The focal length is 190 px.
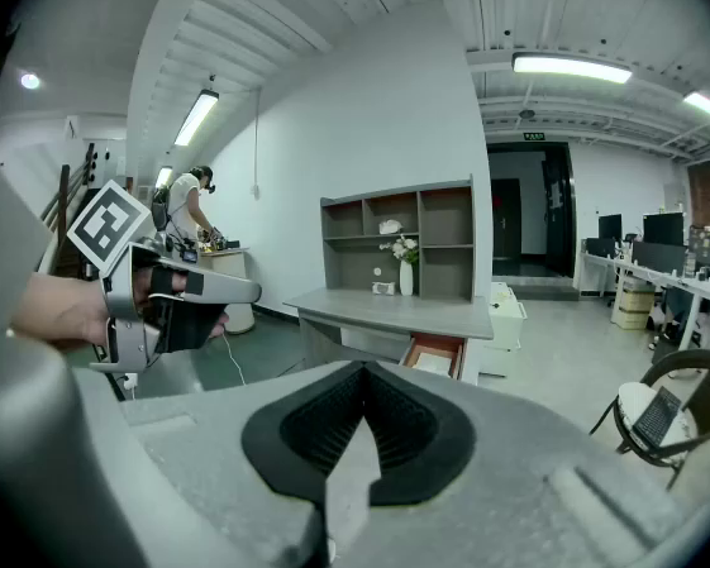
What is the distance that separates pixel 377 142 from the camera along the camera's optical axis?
0.973 m

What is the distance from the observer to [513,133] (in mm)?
1966

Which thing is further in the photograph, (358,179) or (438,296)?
(358,179)

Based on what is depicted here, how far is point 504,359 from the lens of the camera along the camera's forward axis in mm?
1106

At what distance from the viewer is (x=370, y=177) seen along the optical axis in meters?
1.055

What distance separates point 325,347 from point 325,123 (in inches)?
62.38

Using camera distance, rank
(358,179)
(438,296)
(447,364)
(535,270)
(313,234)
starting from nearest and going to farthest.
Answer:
1. (447,364)
2. (438,296)
3. (358,179)
4. (313,234)
5. (535,270)

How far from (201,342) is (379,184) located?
3.698 ft

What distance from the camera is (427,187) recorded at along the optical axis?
2.630 ft

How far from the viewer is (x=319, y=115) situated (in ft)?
3.717

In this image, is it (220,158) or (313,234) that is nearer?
(313,234)

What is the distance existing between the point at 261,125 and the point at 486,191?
6.908ft

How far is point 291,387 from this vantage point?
7.7cm

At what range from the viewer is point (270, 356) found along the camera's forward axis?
126.1cm

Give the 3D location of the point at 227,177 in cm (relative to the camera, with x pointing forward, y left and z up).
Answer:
(195.2, 161.7, 129.2)

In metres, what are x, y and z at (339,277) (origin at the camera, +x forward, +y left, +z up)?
(1.335, 0.107, 0.044)

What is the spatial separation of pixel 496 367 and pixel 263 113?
3.086m

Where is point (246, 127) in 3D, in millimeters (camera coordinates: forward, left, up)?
(1611, 1265, 1737)

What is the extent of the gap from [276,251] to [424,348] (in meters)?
1.481

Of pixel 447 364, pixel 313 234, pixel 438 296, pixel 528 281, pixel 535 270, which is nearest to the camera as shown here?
pixel 447 364

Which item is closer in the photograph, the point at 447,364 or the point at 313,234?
the point at 447,364

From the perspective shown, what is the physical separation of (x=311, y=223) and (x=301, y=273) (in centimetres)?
42.5

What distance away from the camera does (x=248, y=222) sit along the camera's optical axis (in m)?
1.836
